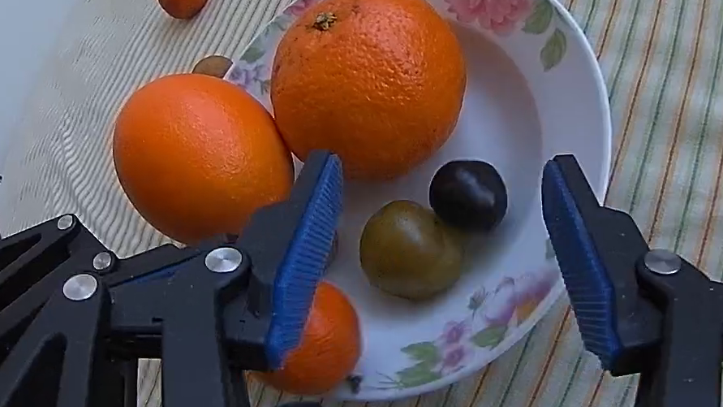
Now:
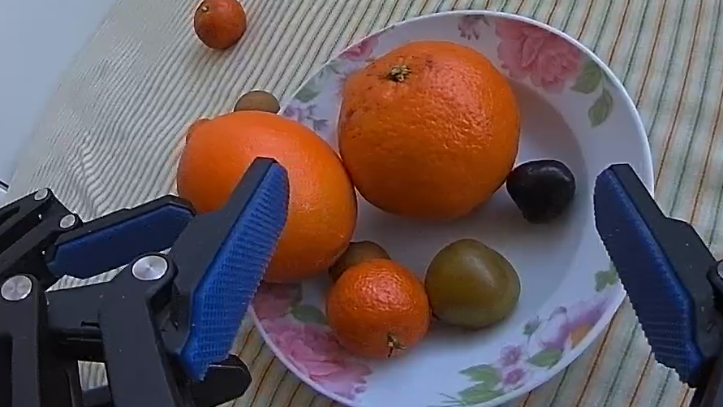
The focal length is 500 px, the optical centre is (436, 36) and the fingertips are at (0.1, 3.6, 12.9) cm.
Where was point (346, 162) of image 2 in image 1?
[277, 122]
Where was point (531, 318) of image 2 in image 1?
[477, 289]
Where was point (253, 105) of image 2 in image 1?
[203, 70]
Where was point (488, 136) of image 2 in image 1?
[419, 86]
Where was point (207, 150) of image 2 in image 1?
[136, 117]
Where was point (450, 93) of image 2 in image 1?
[374, 40]
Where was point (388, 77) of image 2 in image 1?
[314, 26]
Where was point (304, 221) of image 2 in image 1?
[224, 185]
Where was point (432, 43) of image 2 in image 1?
out of view
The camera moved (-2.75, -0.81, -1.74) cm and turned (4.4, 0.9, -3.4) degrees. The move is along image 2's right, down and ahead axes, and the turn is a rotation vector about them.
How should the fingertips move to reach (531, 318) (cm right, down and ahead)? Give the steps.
In image 1: (477, 289)
Lens distortion: too large to triangulate
Depth ≈ 15.1 cm
Right of the camera ≈ 3.3 cm
Down from the camera ≈ 9.7 cm
From the fingertips = (right, down, depth) - fingertips = (3.3, 9.7, 15.1) - (0.1, 3.6, 12.9) = (3.2, 6.1, 2.2) cm
If I closed now, would that point be between the fingertips? no
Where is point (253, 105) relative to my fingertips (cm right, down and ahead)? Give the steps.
In image 1: (203, 70)
Lens distortion: too large to triangulate
Depth ≈ 26.4 cm
Right of the camera ≈ -10.2 cm
Down from the camera ≈ 3.8 cm
From the fingertips = (right, down, depth) - fingertips = (-10.2, 3.8, 26.4) - (0.1, 3.6, 12.9) = (-10.3, 0.2, 13.5) cm
If I closed now, would that point be between the fingertips? no
